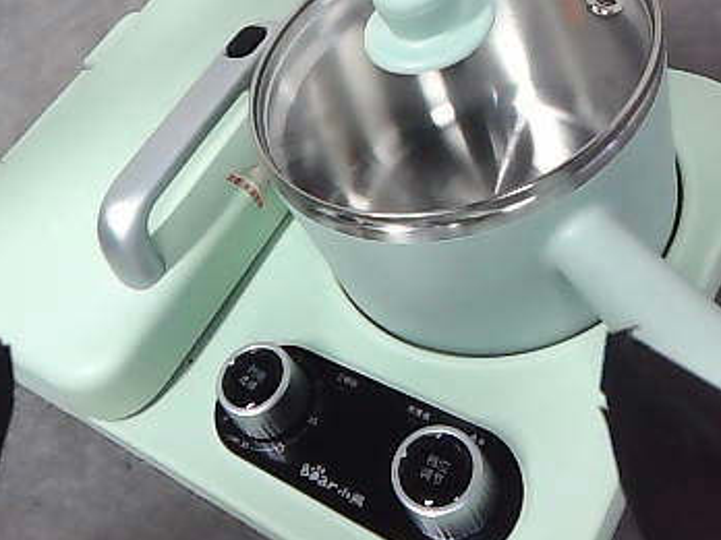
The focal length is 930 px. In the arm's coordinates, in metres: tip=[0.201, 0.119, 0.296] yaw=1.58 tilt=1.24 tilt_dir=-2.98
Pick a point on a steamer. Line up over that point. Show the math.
Steamer: at (498, 274)
Where the gripper would land: below the image
Gap right in the image: about 0.005 m
Gap up in the image: about 0.137 m
Image right, in the arm's axes = (cos(yaw), sin(yaw)) = (cos(1.58), sin(1.58)) = (-0.009, 1.000)
Image up, in the arm's axes = (-sin(yaw), cos(yaw)) = (-1.000, -0.009)
Move = gap right * image right + gap up * image up = 0.005 * (-0.009, 1.000) + 0.137 * (-1.000, -0.009) = (-0.137, 0.004) m
Goal = tip + move = (0.201, 0.119) + (-0.137, 0.004) = (0.064, 0.123) m
Distance to move = sqrt((-0.137)^2 + 0.004^2) = 0.137 m
Lined up to begin with (within 0.02 m)? 0.137 >= 0.02, so no
